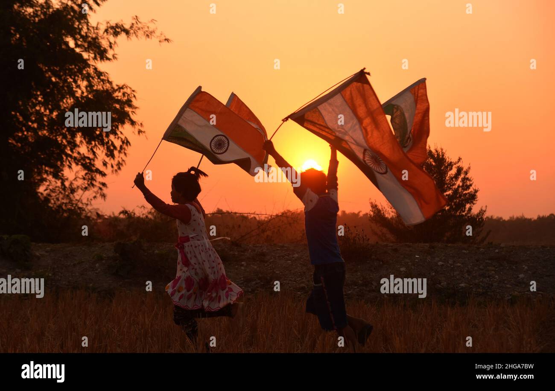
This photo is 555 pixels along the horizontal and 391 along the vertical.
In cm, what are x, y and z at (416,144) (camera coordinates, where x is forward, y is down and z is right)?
(709, -63, 170)

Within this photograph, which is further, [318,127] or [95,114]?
[95,114]

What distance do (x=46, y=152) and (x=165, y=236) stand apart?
18.9ft

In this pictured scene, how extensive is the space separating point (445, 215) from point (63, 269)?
11638mm

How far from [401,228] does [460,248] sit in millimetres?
6079

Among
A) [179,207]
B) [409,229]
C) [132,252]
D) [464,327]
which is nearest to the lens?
[179,207]

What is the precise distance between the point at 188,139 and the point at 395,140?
250cm

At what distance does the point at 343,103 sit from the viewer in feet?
21.8

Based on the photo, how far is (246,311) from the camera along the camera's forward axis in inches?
324

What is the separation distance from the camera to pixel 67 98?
1908 centimetres

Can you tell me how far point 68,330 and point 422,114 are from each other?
517cm

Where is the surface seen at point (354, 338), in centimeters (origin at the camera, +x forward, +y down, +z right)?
(588, 145, 78)

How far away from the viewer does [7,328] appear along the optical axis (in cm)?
757

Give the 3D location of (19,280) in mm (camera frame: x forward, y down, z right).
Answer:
(11828, 1742, -5278)

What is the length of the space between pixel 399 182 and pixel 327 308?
173cm

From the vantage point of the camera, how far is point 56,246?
1423cm

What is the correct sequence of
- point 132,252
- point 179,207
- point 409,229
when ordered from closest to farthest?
point 179,207
point 132,252
point 409,229

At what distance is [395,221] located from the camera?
19.2m

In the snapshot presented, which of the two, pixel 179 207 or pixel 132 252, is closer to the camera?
pixel 179 207

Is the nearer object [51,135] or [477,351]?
[477,351]

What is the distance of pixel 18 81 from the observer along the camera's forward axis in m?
18.5

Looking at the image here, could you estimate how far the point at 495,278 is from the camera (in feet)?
38.3

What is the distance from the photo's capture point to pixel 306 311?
6.23 m
